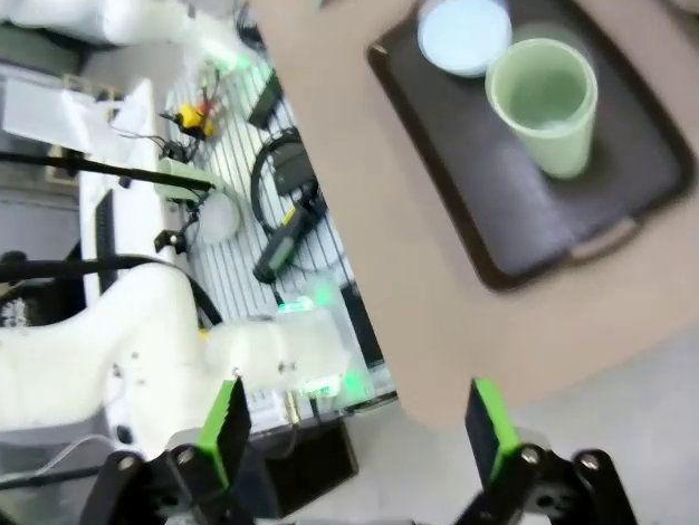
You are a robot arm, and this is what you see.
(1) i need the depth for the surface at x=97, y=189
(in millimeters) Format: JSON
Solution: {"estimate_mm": 1237}
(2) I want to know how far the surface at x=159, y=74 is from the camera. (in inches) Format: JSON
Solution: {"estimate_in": 101.1}
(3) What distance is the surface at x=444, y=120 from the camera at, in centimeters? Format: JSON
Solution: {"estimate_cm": 48.5}
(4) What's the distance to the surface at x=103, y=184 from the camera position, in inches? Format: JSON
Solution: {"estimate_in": 47.6}
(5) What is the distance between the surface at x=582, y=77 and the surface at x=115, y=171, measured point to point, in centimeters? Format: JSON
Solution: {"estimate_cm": 72.6}
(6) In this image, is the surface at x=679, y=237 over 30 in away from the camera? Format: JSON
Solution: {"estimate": false}
